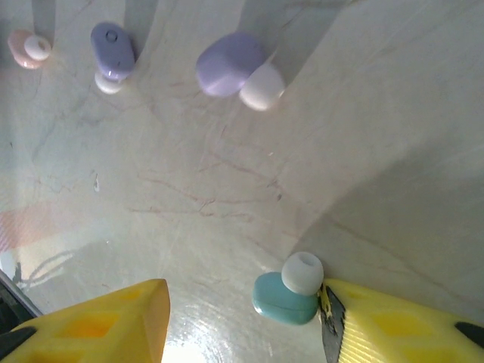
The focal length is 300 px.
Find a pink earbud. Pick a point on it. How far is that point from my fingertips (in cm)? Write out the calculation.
Where the fingertips would meet: at (243, 294), depth ≈ 9.3 cm
Pink earbud: at (26, 50), depth ≈ 16.2 cm
Forward = object depth − fingertip depth = 16.2 − 9.3 = 6.9 cm
Right of the fingertips ≈ -11.8 cm
Down from the fingertips ≈ -10.8 cm
Total distance = √(forward² + right² + down²) = √(6.9² + (-11.8)² + (-10.8)²) = 17.4 cm
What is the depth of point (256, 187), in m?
0.101
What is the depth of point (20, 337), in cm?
6.0
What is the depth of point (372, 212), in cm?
7.9
